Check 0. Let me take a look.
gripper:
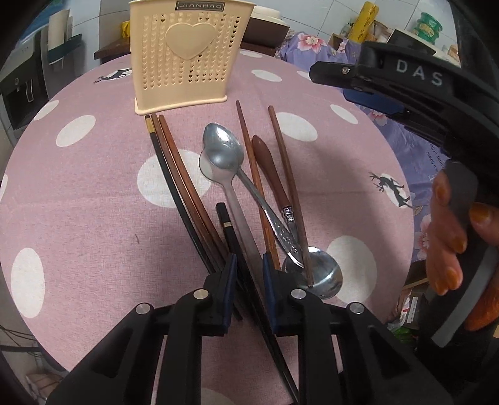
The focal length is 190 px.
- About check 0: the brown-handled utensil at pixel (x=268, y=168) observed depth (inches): 7.3
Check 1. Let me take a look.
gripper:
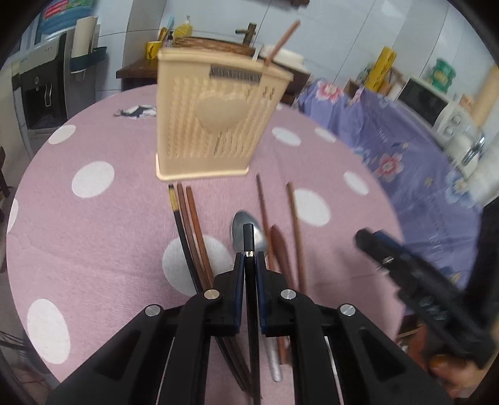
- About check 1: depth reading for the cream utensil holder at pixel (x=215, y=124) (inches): 7.6
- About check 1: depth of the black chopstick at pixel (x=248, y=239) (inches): 5.1
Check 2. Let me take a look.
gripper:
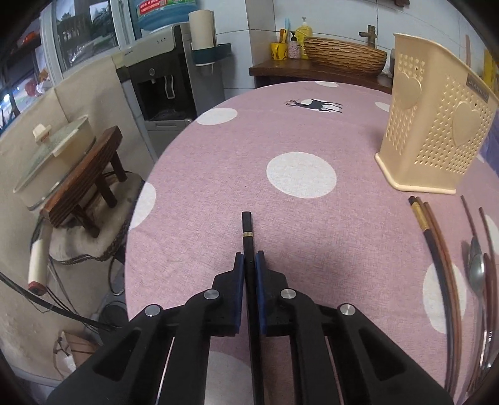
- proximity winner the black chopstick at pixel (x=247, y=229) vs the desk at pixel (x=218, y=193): black chopstick
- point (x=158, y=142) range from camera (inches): 33.6
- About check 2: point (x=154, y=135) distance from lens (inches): 32.5
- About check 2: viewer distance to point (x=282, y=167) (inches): 7.6
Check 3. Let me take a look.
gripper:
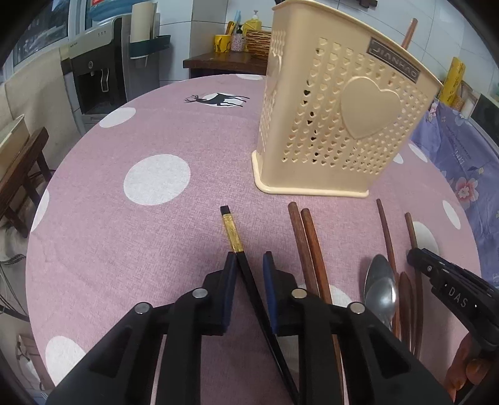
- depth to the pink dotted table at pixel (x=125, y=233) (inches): 5.1
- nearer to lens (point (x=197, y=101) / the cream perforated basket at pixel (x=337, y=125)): cream perforated basket at pixel (x=337, y=125)
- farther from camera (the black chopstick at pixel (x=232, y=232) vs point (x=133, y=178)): point (x=133, y=178)
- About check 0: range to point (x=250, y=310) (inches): 4.9
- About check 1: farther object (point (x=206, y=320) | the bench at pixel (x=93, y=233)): bench at pixel (x=93, y=233)
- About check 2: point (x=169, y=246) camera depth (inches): 5.7
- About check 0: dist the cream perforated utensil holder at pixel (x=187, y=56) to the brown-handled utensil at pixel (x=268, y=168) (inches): 6.6
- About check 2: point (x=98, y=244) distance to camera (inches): 11.6
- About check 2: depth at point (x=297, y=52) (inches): 28.9
